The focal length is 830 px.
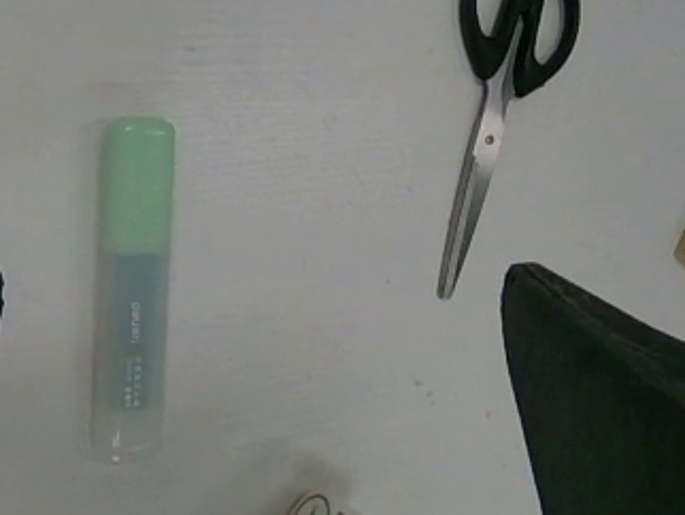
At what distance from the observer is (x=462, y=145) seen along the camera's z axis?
0.363m

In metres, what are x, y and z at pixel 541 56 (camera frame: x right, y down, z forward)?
(0.090, -0.092, 0.381)

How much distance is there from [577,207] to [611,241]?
28mm

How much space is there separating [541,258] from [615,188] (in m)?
0.058

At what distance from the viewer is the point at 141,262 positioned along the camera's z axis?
0.277 meters

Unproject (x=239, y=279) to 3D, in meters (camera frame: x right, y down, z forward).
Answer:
(-0.039, 0.008, 0.312)

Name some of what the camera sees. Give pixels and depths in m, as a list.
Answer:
- pale-green marker (130, 286): 0.277 m

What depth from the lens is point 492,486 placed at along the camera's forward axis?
38.9 cm

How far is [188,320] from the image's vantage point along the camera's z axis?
0.303 metres

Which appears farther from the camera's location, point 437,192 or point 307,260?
point 437,192

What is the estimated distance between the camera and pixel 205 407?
31.0 cm

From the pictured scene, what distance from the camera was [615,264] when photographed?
0.419 metres

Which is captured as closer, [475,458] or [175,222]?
[175,222]

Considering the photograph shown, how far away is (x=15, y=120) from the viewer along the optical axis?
26.3cm

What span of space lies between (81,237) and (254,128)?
0.249 feet

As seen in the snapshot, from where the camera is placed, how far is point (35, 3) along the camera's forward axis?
262 millimetres

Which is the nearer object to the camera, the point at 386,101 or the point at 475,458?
the point at 386,101

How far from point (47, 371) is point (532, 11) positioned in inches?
9.92
